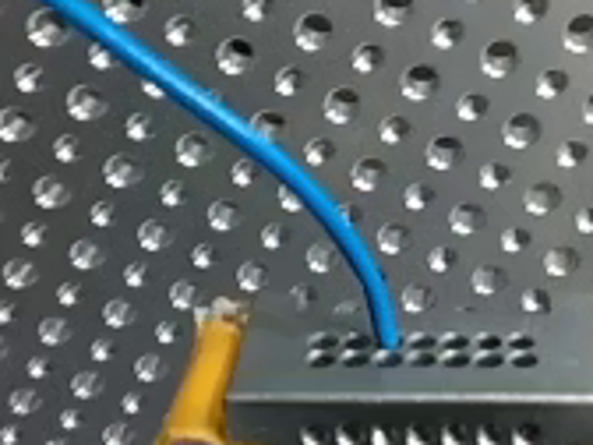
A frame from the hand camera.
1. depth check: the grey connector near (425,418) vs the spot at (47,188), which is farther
The spot at (47,188).
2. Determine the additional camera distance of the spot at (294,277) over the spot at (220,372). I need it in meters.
About 0.167 m.
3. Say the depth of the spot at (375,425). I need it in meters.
About 0.110 m.
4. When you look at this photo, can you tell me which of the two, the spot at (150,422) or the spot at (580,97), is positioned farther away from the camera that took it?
The spot at (150,422).
